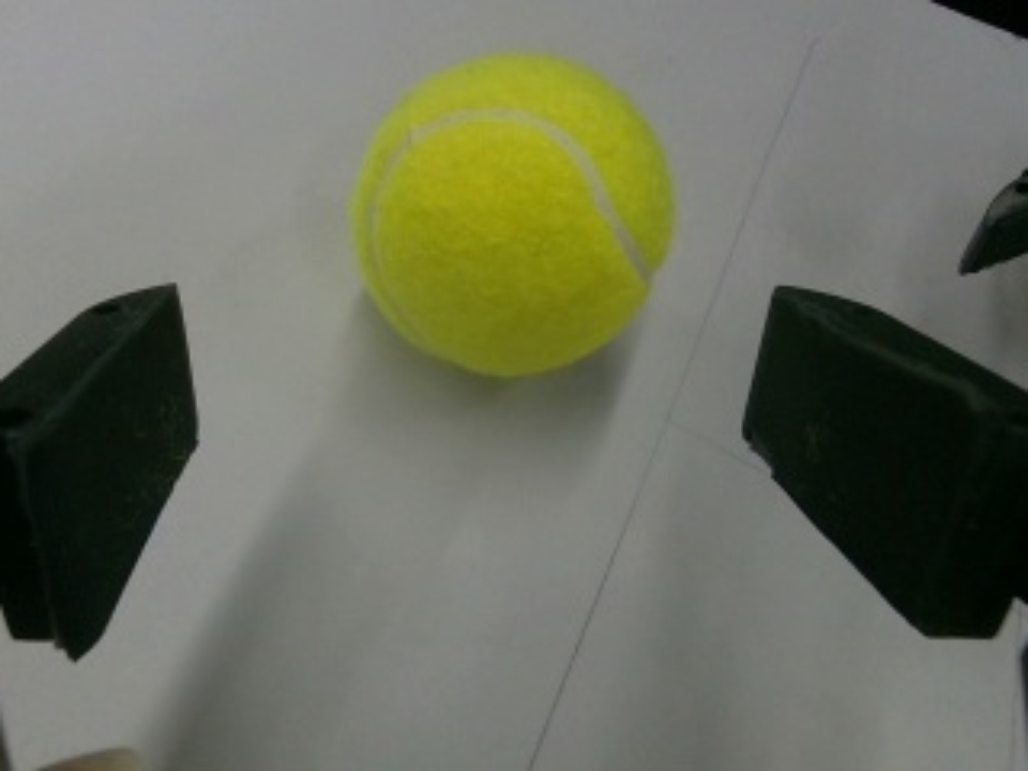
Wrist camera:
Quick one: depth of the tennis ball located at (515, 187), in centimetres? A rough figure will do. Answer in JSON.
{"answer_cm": 12}
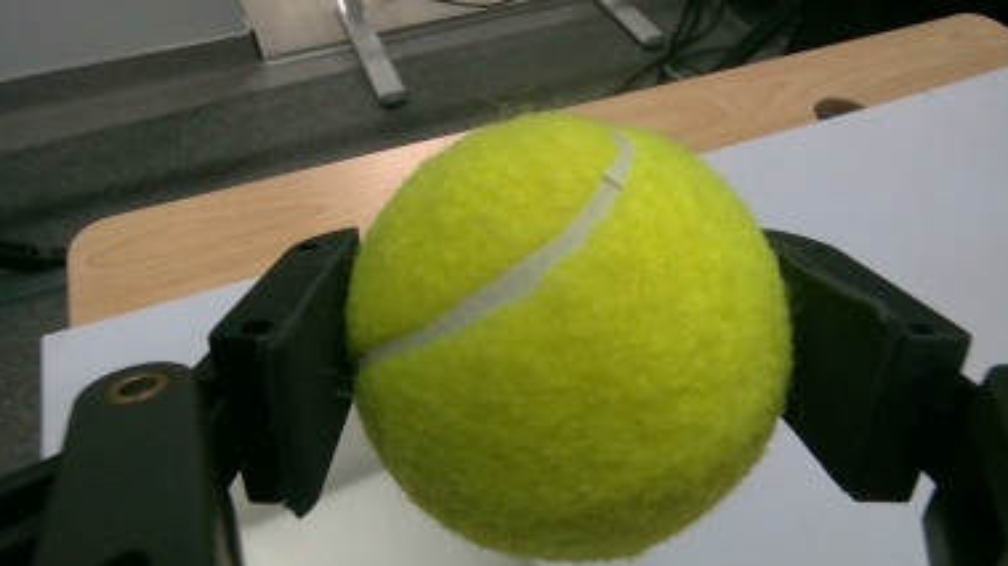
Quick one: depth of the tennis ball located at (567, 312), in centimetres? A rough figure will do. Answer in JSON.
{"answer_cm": 7}
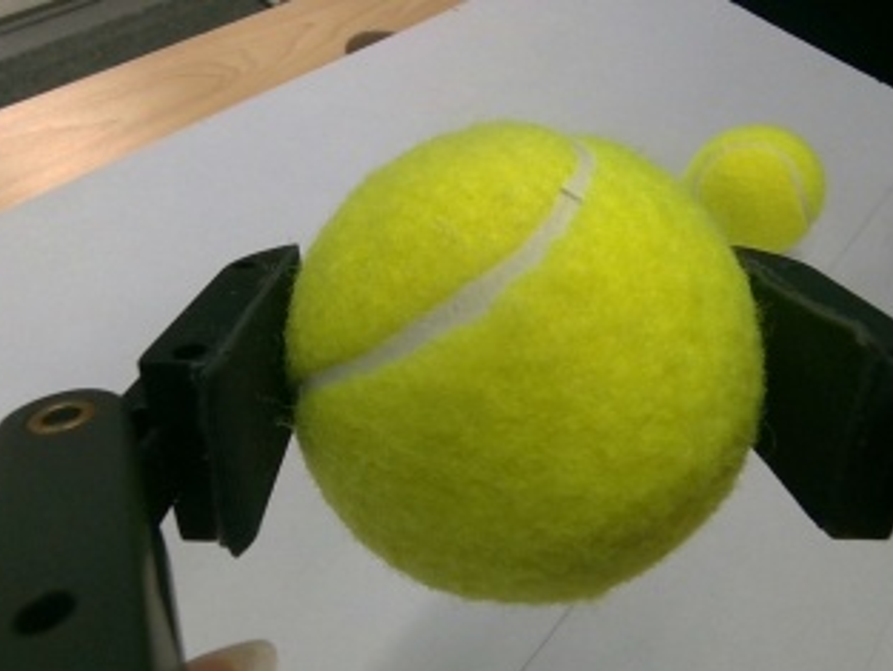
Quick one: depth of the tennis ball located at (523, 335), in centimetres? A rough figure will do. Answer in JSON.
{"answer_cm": 7}
